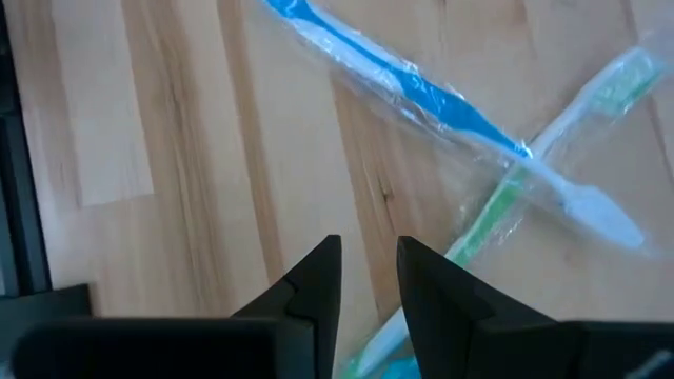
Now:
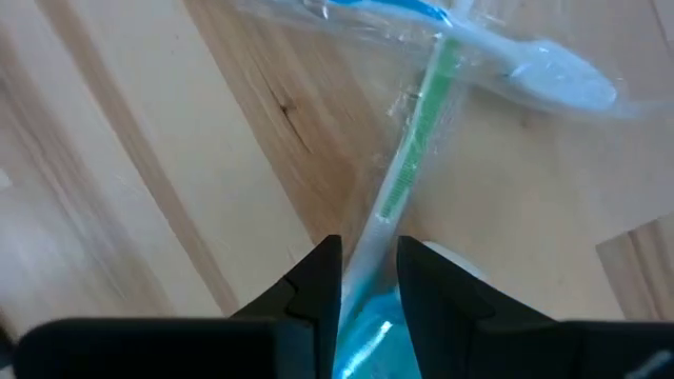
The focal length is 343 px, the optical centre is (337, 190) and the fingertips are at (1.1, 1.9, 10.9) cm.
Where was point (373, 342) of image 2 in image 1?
out of view
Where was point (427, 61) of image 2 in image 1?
[500, 178]
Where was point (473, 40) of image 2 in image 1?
[540, 173]
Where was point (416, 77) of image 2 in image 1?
[489, 188]
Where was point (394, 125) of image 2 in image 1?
[463, 217]
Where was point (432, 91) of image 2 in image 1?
[500, 201]
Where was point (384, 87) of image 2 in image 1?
[463, 192]
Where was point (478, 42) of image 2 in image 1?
[544, 176]
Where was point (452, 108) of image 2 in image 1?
[512, 222]
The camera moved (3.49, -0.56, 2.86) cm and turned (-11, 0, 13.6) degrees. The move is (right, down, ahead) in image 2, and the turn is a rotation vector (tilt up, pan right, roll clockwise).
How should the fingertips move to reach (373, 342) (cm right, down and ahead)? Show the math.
Match in image 1: out of view, so can't triangulate
Depth ≈ 11.8 cm
Right of the camera = (x − centre x) × depth ÷ focal length = (373 − 337) × 11.8 ÷ 343 = 1.2 cm
Down from the camera = (y − centre y) × depth ÷ focal length = (342 − 190) × 11.8 ÷ 343 = 5.2 cm
From the fingertips = (right, down, depth) − fingertips = (1.2, 5.2, 11.8) − (1.1, 1.9, 10.9) = (0.1, 3.3, 0.9) cm
If I closed now, would that point be between the fingertips? no
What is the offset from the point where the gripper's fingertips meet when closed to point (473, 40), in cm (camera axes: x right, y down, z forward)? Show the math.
Match in image 1: (540, 173)
Lens distortion: small
Corrected for the turn = (540, 173) rotated by (11, 0, -13.6) degrees = (531, 56)
Shift in x = 531 − 473 = 58 px
Pixels from centre = 531 − 337 = 194 px
Depth = (focal length × move right − pixels from centre × move ahead) ÷ shift = (343 × 3.49 − 194 × 2.86) ÷ 58 = (1197.07 − 554.84) ÷ 58 = 642.23 ÷ 58 = 11.1 cm
Right of the camera = (x − centre x) × depth ÷ focal length = (473 − 337) × 11.1 ÷ 343 = 4.4 cm
Down from the camera = (y − centre y) × depth ÷ focal length = (40 − 190) × 11.1 ÷ 343 = -4.9 cm
From the fingertips = (right, down, depth) − fingertips = (4.4, -4.9, 11.1) − (1.1, 1.9, 10.9) = (3.3, -6.8, 0.2) cm
If I closed now, would that point be between the fingertips? no
